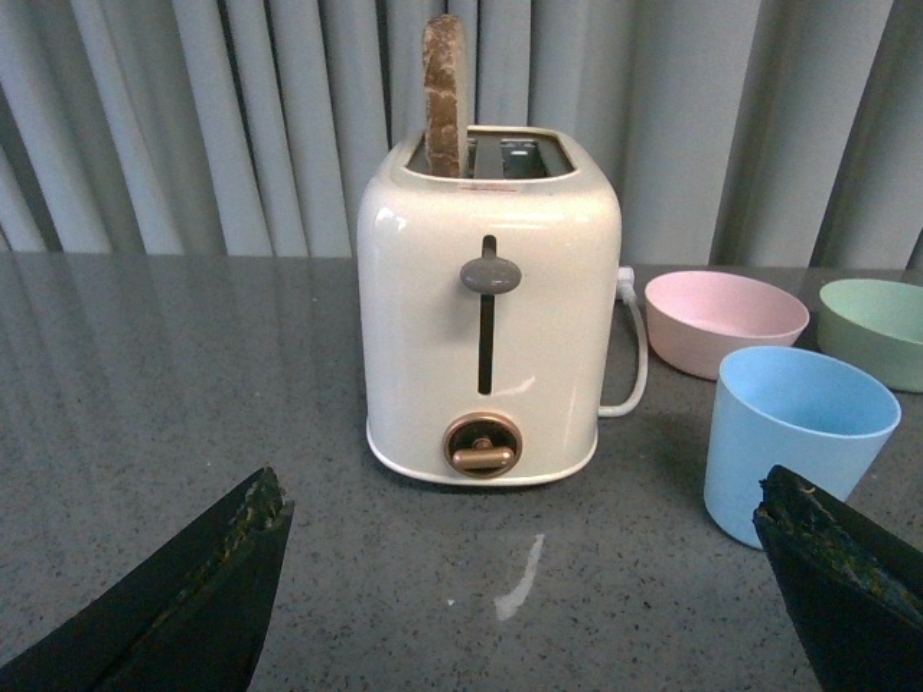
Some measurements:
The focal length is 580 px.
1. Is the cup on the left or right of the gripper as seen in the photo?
Right
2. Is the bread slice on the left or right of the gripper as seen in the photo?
Left
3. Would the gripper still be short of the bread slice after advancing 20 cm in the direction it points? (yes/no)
Yes
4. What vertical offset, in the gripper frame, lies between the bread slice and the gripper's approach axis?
6.4 cm up
